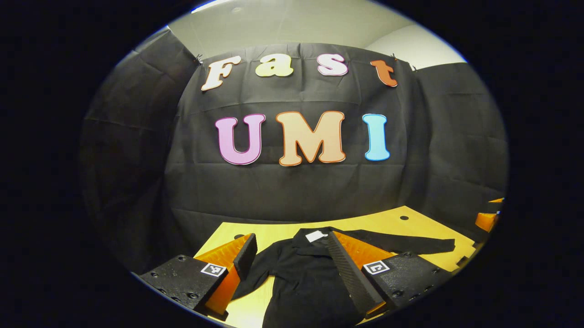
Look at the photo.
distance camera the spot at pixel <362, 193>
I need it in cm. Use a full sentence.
From the lens, the spot at pixel <362, 193> is about 70.4 cm away.
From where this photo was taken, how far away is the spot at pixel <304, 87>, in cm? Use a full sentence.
The camera is separated from the spot at pixel <304, 87> by 68.3 cm.
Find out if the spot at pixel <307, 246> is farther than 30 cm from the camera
yep
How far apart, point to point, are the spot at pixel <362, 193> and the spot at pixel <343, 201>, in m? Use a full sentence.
The spot at pixel <362, 193> and the spot at pixel <343, 201> are 0.111 m apart.
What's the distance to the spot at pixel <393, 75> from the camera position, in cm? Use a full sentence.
The range from the camera to the spot at pixel <393, 75> is 64.6 cm.
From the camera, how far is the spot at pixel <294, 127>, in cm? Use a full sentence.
From where the picture was taken, the spot at pixel <294, 127> is about 69.2 cm away.
